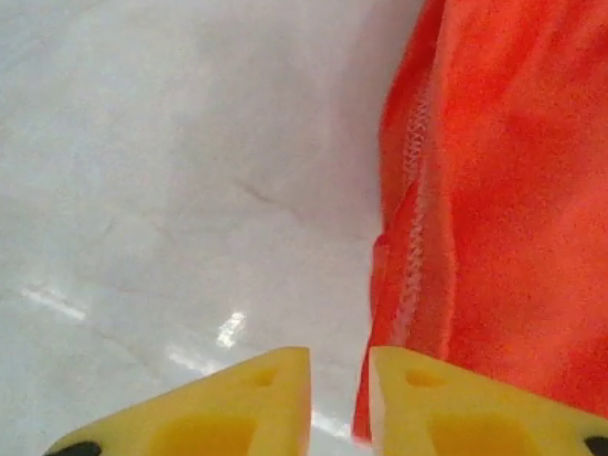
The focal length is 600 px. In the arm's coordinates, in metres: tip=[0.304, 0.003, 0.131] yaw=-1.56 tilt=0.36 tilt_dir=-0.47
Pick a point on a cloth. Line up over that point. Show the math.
Cloth: at (607, 240)
Where the gripper would land: (280, 211)
Error right in the image ≈ 0.119 m
Error up in the image ≈ -0.015 m
Image right, in the arm's axes = (cos(yaw), sin(yaw)) = (cos(-1.56), sin(-1.56)) = (0.011, -1.000)
Image up, in the arm's axes = (-sin(yaw), cos(yaw)) = (1.000, 0.011)
Move = error right × image right + error up × image up = 0.119 × (0.011, -1.000) + (-0.015) × (1.000, 0.011) = (-0.014, -0.119) m
New position = tip + move = (0.304, 0.003) + (-0.014, -0.119) = (0.290, -0.116) m
Length of the move = √((-0.014)² + (-0.119)²) = 0.120 m
Already lined up (within 0.02 m)? 0.120 ≥ 0.02, so no
